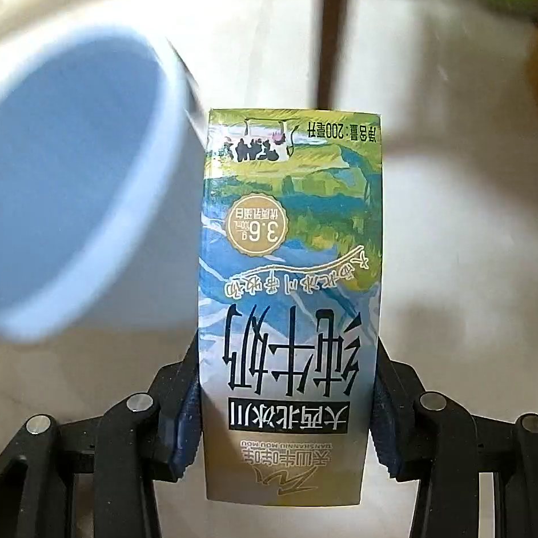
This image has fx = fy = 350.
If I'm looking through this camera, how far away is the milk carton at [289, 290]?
Approximately 3.5 in.
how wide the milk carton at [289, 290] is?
I'd estimate 1.8 in.
